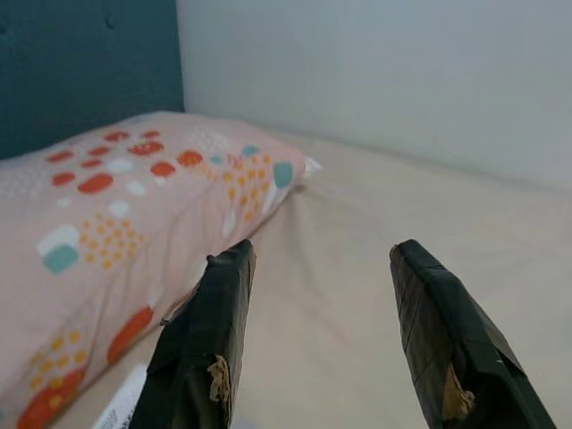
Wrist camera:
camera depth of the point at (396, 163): 82.1 cm
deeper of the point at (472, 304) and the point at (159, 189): The point at (159, 189)
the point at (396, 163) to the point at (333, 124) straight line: 17.9 cm
